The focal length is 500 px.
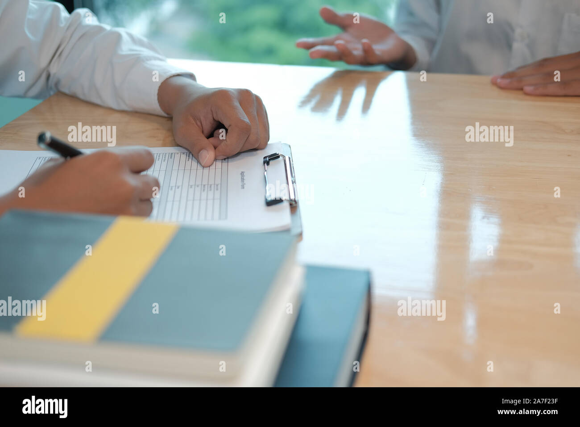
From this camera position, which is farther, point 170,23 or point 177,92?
point 170,23

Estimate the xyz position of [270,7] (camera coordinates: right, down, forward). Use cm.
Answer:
(-17, -174, 424)

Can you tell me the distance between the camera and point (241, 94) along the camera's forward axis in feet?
2.39

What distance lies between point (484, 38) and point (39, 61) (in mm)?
1058

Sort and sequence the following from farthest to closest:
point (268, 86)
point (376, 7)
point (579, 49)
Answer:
point (376, 7), point (579, 49), point (268, 86)

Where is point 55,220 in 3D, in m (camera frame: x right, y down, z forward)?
(-0.18, 0.01, 0.39)

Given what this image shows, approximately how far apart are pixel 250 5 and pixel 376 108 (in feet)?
12.2

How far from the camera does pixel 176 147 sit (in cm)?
73

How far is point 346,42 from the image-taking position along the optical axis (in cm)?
116

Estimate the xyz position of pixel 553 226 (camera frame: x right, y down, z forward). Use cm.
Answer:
(30, 1, 56)

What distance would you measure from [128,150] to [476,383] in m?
0.40

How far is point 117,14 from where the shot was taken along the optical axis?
10.2 ft

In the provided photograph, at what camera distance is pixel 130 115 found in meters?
0.85

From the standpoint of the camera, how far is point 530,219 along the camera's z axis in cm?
58

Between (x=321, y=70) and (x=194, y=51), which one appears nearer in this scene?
(x=321, y=70)

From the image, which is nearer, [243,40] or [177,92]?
[177,92]

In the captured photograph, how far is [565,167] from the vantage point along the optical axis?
0.69m

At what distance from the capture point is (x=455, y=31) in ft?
4.41

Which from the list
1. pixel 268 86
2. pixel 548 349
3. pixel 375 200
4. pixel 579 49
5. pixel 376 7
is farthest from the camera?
pixel 376 7

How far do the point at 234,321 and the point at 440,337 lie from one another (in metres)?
0.20

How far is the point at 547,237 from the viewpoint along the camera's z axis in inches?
21.4

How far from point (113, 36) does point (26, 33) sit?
150mm

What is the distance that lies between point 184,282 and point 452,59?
1.26 meters
